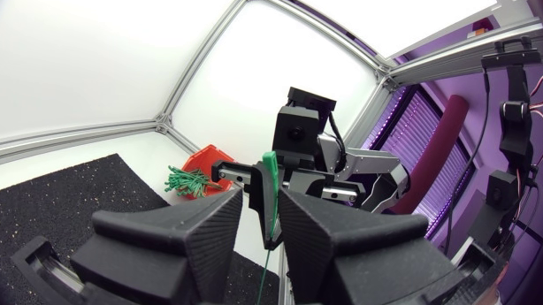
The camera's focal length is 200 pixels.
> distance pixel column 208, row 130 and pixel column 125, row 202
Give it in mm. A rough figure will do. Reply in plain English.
In the real scene, pixel column 208, row 130 and pixel column 125, row 202 are separated by 518 millimeters, point to point.
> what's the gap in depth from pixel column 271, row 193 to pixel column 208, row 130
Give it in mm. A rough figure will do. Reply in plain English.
Taking pixel column 271, row 193 as the reference, pixel column 208, row 130 is farther away by 669 millimeters.
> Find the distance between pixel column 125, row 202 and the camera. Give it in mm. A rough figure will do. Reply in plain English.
The distance between the lens and pixel column 125, row 202 is 362 millimeters.
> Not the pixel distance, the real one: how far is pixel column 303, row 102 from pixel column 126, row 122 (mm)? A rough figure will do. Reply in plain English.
Straight-line distance, pixel column 303, row 102 to pixel column 126, row 122: 663 millimeters.
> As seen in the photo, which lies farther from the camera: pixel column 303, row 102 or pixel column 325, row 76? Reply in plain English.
Between pixel column 303, row 102 and pixel column 325, row 76, the greater distance from the camera belongs to pixel column 325, row 76.
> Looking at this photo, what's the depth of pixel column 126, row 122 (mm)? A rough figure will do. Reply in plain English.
From the lens, pixel column 126, row 122 is about 587 millimeters away.
